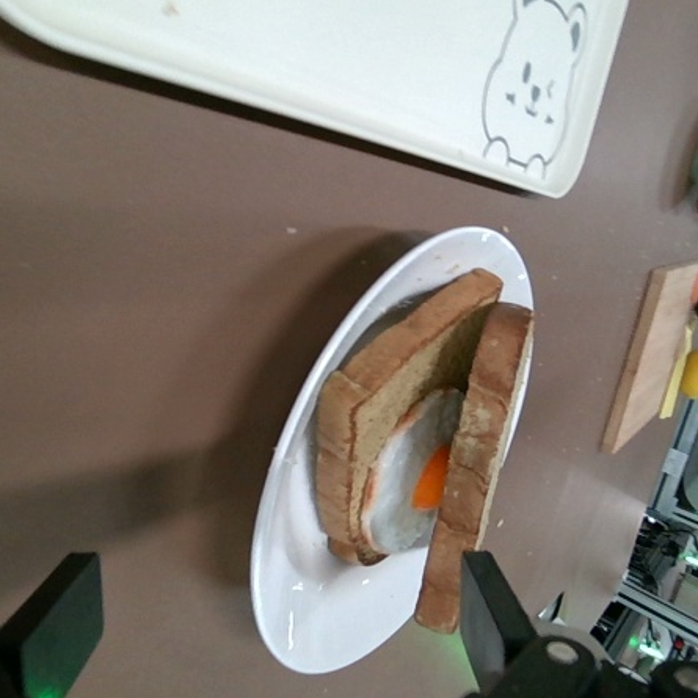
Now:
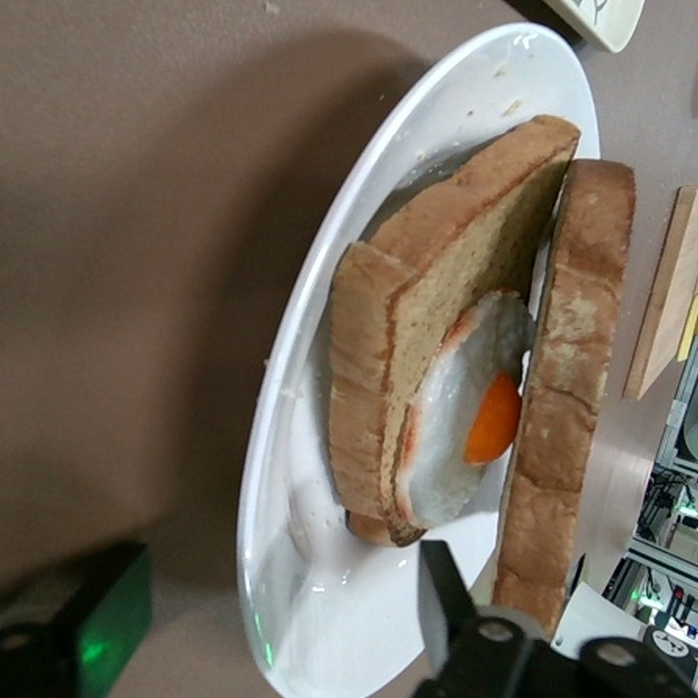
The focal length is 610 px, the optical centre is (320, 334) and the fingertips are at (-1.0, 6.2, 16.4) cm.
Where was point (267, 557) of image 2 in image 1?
[273, 562]
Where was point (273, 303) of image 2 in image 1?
[283, 406]
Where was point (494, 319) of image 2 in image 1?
[438, 408]
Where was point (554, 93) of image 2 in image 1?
[485, 256]
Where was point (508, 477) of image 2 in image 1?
[439, 520]
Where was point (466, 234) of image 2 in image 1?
[409, 362]
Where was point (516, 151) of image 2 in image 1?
[452, 300]
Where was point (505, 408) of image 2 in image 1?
[440, 472]
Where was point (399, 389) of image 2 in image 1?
[362, 459]
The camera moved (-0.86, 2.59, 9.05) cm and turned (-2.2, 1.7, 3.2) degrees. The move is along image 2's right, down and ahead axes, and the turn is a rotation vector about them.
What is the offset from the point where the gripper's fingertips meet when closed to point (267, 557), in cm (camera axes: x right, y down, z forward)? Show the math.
Match in image 1: (273, 562)
Lens distortion: small
Corrected for the turn = (273, 562) rotated by (2.2, -1.7, -3.2) degrees = (268, 539)
Parallax in y = 539 - 557 = -18 px
Pixels from centre = 539 - 334 = 205 px
Depth = (focal length × move down - pixels from centre × move ahead) / parallax = (610 × 2.59 - 205 × 9.05) / (-18) = (1579.9 - 1855.25) / (-18) = -275.35 / (-18) = 15.3 cm
Right of the camera = (x - centre x) × depth / focal length = (267 - 320) × 15.3 / 610 = -1.3 cm
Down from the camera = (y - centre y) × depth / focal length = (557 - 334) × 15.3 / 610 = 5.6 cm
From the fingertips = (right, down, depth) - fingertips = (-1.3, 5.6, 15.3) - (-1.0, 6.2, 16.4) = (-0.3, -0.6, -1.1) cm
Between the fingers? yes
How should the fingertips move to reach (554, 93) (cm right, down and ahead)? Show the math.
Match in image 1: (485, 256)
Lens distortion: small
Corrected for the turn = (485, 256) rotated by (2.2, -1.7, -3.2) degrees = (461, 224)
Parallax in y = 224 - 93 = 131 px
Pixels from centre = 224 - 334 = -110 px
Depth = (focal length × move down - pixels from centre × move ahead) / parallax = (610 × 2.59 - (-110) × 9.05) / 131 = (1579.9 - (-995.5)) / 131 = 2575.4 / 131 = 19.7 cm
Right of the camera = (x - centre x) × depth / focal length = (554 - 320) × 19.7 / 610 = 7.6 cm
Down from the camera = (y - centre y) × depth / focal length = (93 - 334) × 19.7 / 610 = -7.8 cm
From the fingertips = (right, down, depth) - fingertips = (7.6, -7.8, 19.7) - (-1.0, 6.2, 16.4) = (8.6, -14.0, 3.3) cm
Between the fingers? no
